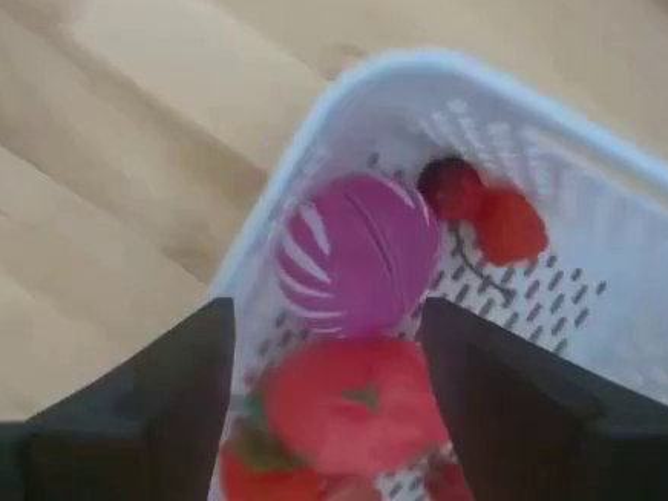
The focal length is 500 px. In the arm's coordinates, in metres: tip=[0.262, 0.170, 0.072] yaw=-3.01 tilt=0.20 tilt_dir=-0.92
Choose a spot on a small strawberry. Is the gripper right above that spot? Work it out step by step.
Small strawberry: pixel (451, 184)
Spot straight below the gripper: (337, 265)
Gap right in the image ~ 0.039 m
Gap up in the image ~ 0.021 m
Image right, in the arm's axes = (cos(yaw), sin(yaw)) = (cos(-3.01), sin(-3.01)) = (-0.991, -0.131)
Image up, in the arm's axes = (-sin(yaw), cos(yaw)) = (0.131, -0.991)
Move = gap right * image right + gap up * image up = 0.039 * (-0.991, -0.131) + 0.021 * (0.131, -0.991) = (-0.036, -0.026) m
New position = tip + move = (0.262, 0.170) + (-0.036, -0.026) = (0.226, 0.144) m
Length of the move = sqrt((-0.036)**2 + (-0.026)**2) = 0.044 m
Lined up (within 0.02 m)? 0.044 >= 0.02, so no
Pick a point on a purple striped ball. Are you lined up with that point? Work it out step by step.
Purple striped ball: pixel (362, 235)
Spot straight below the gripper: (337, 265)
Gap right in the image ~ 0.007 m
Gap up in the image ~ 0.009 m
Image right, in the arm's axes = (cos(yaw), sin(yaw)) = (cos(-3.01), sin(-3.01)) = (-0.991, -0.131)
Image up, in the arm's axes = (-sin(yaw), cos(yaw)) = (0.131, -0.991)
Move = gap right * image right + gap up * image up = 0.007 * (-0.991, -0.131) + 0.009 * (0.131, -0.991) = (-0.006, -0.010) m
New position = tip + move = (0.262, 0.170) + (-0.006, -0.010) = (0.256, 0.160) m
Length of the move = sqrt((-0.006)**2 + (-0.010)**2) = 0.012 m
Lined up (within 0.02 m)? 0.012 < 0.02, so yes
